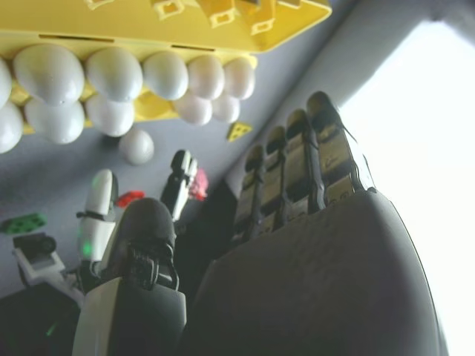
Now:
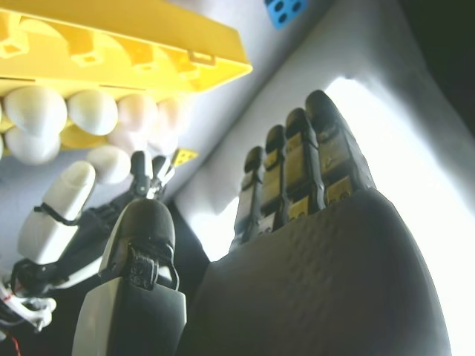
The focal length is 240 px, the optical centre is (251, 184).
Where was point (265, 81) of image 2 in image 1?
[327, 39]
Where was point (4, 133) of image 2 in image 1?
[84, 102]
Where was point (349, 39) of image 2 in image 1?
out of view
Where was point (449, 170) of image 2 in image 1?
out of view
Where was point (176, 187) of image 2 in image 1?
[228, 164]
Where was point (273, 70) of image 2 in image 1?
[337, 23]
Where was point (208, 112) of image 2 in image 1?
[266, 78]
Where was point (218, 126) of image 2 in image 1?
[274, 95]
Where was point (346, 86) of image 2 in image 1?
[431, 30]
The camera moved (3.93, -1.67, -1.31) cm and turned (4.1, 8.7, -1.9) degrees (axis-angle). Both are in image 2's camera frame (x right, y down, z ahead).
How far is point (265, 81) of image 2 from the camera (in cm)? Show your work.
In image 1: (327, 39)
Lens distortion: small
Without the rotation = (327, 39) rotated by (-4.1, -8.7, 1.9) degrees = (290, 68)
Parallax in x = 290 - 265 = 25 px
Pixels from centre = 290 - 251 = 39 px
Depth = (focal length × move right - pixels from centre × move ahead) / parallax = (240 × 3.93 - 39 × (-1.31)) / 25 = (943.2 - (-51.09)) / 25 = 994.29 / 25 = 39.8 cm
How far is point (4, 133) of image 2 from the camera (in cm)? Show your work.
In image 1: (84, 102)
Lens distortion: too large to triangulate
Estimated depth ≈ 19.3 cm
